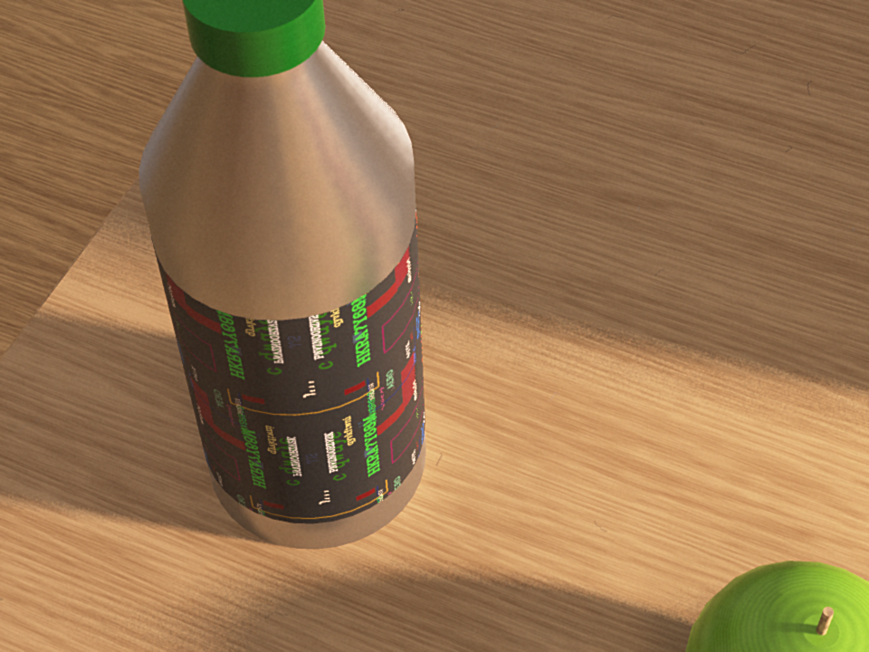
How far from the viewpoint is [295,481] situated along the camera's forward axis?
0.445 m

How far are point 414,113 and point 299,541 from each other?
7.07 inches

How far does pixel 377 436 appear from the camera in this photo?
44.0 cm

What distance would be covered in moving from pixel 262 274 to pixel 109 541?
0.141 m

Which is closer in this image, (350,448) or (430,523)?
(350,448)

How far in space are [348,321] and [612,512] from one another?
127 mm

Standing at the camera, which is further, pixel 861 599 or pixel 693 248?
pixel 693 248

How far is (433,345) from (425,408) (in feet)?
0.081

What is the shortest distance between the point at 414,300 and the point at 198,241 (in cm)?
6.9

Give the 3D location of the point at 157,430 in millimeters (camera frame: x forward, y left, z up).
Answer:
(501, 86, -32)

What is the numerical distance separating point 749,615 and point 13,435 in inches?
9.22

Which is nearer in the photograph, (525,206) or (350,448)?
(350,448)

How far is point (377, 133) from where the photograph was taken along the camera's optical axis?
377 millimetres

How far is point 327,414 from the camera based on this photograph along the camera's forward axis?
1.380ft

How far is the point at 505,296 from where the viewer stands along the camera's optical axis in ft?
1.740

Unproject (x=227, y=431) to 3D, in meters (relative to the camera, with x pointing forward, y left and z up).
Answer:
(0.435, 0.056, -0.028)

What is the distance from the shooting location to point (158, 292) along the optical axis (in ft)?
1.752

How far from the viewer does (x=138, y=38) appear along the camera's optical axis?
1625mm

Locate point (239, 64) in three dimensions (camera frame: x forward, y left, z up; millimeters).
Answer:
(345, 42, 56)

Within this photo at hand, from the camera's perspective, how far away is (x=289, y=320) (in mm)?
386

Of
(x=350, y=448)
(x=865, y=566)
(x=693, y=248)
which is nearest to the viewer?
(x=350, y=448)

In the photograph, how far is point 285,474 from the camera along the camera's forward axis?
442mm

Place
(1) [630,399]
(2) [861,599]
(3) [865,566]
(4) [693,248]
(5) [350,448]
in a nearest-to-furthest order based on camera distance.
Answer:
(2) [861,599]
(5) [350,448]
(3) [865,566]
(1) [630,399]
(4) [693,248]
